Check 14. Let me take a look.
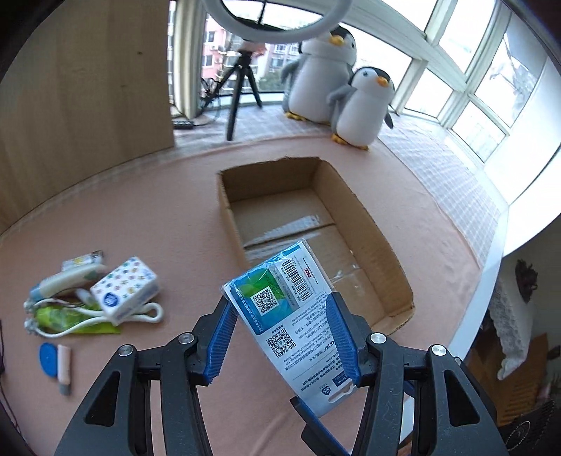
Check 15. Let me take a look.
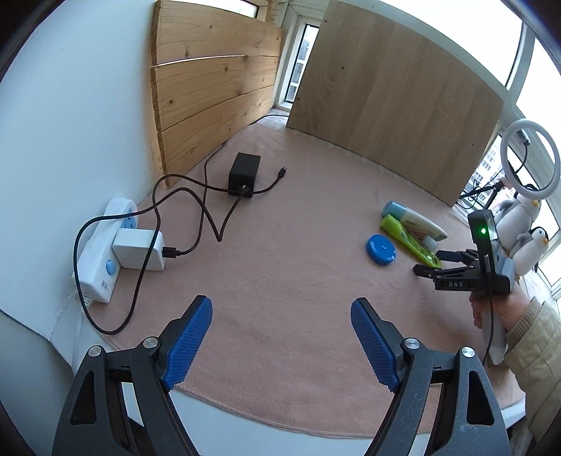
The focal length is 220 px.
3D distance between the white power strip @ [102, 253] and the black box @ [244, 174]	8.2 inches
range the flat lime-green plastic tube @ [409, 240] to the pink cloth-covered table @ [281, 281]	9.3 inches
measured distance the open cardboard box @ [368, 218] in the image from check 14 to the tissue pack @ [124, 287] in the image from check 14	12.1 inches
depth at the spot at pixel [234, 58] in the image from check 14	13.8 inches
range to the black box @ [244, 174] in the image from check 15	11.3 inches
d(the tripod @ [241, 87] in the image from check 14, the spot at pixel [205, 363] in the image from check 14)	17.9 inches
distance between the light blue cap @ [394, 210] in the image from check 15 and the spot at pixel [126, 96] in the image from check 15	16.8 inches
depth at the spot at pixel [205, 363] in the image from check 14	2.6 inches
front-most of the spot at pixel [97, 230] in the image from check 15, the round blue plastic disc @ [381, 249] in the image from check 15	The spot at pixel [97, 230] in the image from check 15
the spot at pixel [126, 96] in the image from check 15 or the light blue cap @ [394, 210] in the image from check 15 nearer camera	The spot at pixel [126, 96] in the image from check 15
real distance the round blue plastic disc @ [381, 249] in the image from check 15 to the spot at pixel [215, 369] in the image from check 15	10.6 inches
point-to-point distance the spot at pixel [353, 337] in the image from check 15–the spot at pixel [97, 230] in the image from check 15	12.1 inches
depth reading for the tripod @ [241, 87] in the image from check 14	13.8 inches
